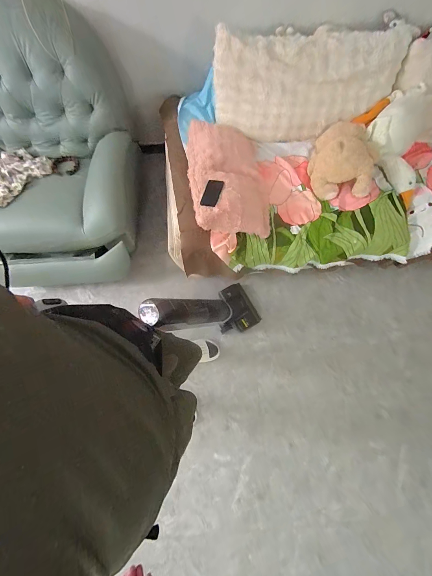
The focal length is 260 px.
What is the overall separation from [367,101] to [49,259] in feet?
6.737

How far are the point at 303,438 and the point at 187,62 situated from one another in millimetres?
2221

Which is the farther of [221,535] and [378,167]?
[378,167]

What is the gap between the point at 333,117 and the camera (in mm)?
1462

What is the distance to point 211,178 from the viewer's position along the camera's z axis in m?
1.320

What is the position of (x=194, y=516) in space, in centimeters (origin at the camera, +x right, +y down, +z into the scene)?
(-10.0, 108.2, 124.5)

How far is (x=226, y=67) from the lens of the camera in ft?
4.302

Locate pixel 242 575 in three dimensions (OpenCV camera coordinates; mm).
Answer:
(118, 1294, 1190)

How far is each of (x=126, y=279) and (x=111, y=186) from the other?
61.9 centimetres

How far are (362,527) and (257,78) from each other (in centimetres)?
242.8

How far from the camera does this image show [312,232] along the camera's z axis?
4.550 ft

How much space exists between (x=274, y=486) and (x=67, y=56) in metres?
2.328

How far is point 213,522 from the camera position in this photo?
1293mm

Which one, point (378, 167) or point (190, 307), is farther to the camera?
point (378, 167)

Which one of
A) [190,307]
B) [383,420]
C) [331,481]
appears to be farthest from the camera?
[383,420]

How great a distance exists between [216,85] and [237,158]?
1.311 feet

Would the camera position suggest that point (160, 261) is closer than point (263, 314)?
No

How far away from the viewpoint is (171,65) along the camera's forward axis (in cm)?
146.5

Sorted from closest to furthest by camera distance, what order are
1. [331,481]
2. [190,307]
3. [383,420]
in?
[190,307] → [331,481] → [383,420]

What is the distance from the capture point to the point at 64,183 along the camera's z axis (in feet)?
4.766

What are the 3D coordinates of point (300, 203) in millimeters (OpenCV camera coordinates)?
(484, -488, 1458)

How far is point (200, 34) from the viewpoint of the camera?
1.385 m

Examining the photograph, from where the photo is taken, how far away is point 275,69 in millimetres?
1300
